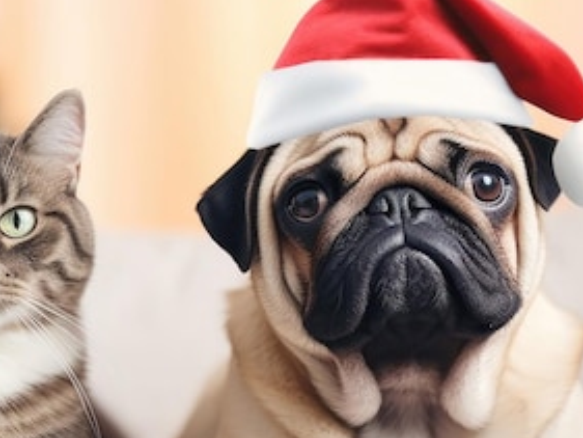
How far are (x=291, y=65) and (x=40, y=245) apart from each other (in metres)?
0.36

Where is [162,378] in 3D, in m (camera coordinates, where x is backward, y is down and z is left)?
(-1.92, 0.25, 0.20)

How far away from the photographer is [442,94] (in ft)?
4.33

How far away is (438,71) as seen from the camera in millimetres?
1335

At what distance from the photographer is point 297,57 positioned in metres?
1.41

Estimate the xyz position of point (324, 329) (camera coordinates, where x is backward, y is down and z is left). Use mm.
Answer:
(-1276, 114, -34)

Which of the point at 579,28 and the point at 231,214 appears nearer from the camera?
the point at 231,214

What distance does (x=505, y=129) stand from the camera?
4.58 feet

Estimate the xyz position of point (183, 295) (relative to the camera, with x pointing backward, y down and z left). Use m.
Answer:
(-2.00, 0.13, 0.18)

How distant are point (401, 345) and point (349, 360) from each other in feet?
0.19

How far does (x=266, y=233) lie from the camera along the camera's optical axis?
1.38m

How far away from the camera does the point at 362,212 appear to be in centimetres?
129

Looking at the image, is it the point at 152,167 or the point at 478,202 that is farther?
the point at 152,167

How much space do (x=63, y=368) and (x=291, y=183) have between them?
348 mm

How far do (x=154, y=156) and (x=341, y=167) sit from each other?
2.18 meters

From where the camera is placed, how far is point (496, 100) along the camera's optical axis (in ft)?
4.44

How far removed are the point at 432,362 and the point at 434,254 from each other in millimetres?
169

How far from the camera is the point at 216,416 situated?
1648 mm

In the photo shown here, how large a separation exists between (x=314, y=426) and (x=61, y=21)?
7.69ft

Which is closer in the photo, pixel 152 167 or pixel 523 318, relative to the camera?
pixel 523 318

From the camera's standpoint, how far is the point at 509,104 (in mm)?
1362
